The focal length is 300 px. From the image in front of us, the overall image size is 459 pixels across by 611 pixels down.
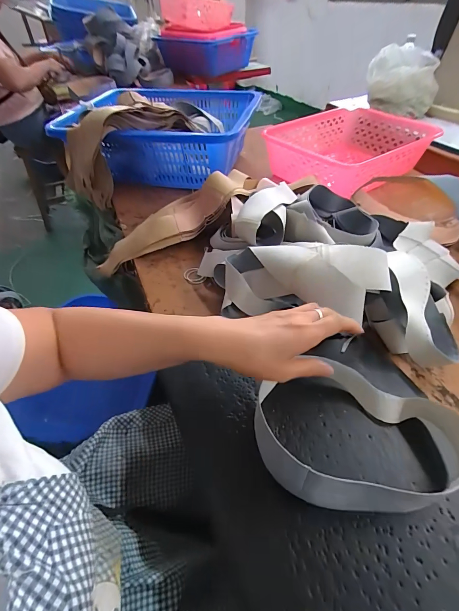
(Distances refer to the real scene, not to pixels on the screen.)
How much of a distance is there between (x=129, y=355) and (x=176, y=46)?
5.735 feet

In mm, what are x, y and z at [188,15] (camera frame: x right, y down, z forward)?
(-180, -1275, 1330)

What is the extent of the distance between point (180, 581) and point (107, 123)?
2.825 ft

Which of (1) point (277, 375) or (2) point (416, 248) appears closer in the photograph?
(1) point (277, 375)

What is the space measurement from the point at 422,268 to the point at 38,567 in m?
0.53

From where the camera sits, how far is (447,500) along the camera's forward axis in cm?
32.2

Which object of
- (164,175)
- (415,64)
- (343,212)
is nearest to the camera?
(343,212)

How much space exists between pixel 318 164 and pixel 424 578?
723 mm

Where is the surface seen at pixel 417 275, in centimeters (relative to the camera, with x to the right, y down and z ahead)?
(28.0, -4.5, 45.2)

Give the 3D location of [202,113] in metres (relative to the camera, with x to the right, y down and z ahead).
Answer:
(-0.081, -0.575, 0.907)

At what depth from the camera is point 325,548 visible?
11.87 inches

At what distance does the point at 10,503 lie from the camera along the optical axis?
0.19m

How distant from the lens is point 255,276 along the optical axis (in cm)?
50.5

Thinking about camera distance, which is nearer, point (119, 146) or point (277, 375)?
point (277, 375)

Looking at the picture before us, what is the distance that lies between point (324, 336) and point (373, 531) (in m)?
0.20

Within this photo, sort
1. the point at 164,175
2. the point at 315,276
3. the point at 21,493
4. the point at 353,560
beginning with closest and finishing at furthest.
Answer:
the point at 21,493
the point at 353,560
the point at 315,276
the point at 164,175

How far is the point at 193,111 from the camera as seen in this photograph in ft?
2.99

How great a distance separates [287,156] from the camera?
2.657 ft

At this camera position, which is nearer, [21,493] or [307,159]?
[21,493]

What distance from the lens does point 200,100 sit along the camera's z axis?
37.69 inches

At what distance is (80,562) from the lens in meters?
0.20

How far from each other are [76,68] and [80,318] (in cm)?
183.1

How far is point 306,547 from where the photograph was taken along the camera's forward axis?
30.5cm
